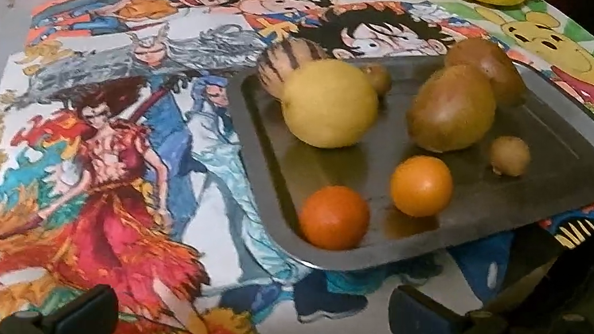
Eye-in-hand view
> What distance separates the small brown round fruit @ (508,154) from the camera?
~23.6 centimetres.
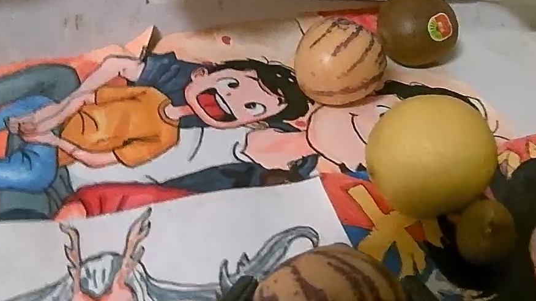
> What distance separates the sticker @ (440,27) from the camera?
~29.6 centimetres.
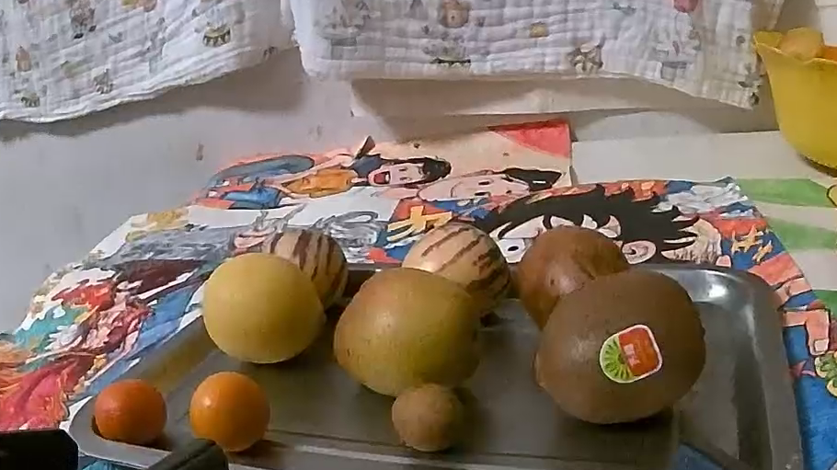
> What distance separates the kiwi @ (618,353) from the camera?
~23.3 centimetres.
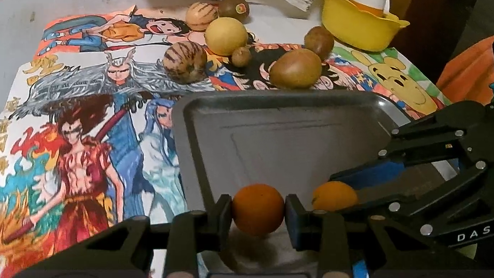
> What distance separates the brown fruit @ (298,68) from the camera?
~31.4 centimetres.
